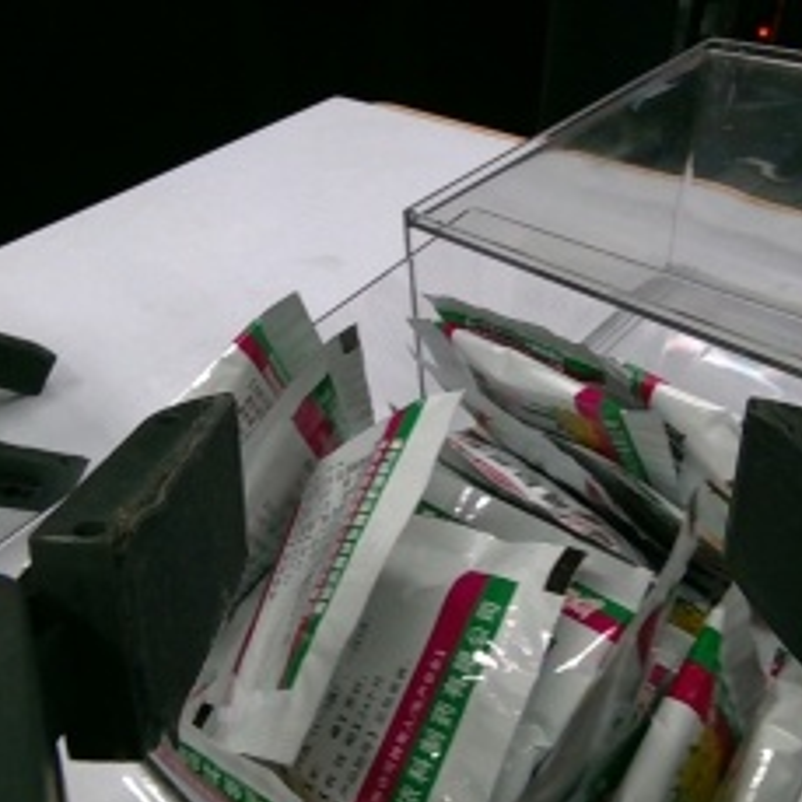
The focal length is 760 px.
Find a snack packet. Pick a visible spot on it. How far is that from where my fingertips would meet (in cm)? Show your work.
Where the fingertips would meet: at (486, 464), depth ≈ 11.2 cm
Snack packet: at (362, 495), depth ≈ 13.8 cm
Ahead = object depth − fingertip depth = 13.8 − 11.2 = 2.6 cm
Right of the fingertips ≈ -2.0 cm
Down from the fingertips ≈ 0.7 cm
Distance = √(ahead² + right² + down²) = √(2.6² + (-2.0)² + 0.7²) = 3.4 cm
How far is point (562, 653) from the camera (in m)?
0.145
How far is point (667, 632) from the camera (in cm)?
12.9
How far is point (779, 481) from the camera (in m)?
0.090
